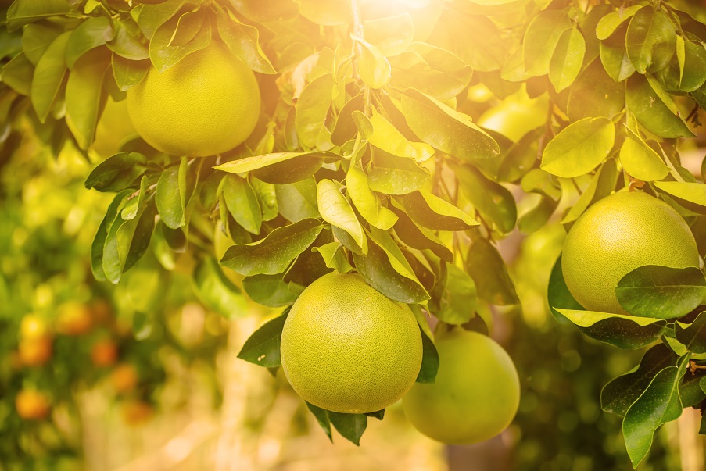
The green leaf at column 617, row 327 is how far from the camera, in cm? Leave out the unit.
90.4
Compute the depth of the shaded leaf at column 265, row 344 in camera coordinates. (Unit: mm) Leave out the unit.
1035
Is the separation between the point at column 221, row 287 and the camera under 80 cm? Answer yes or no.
no
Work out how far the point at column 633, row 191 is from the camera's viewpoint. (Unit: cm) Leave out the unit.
98.5
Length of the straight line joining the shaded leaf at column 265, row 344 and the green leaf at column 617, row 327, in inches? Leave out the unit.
14.0
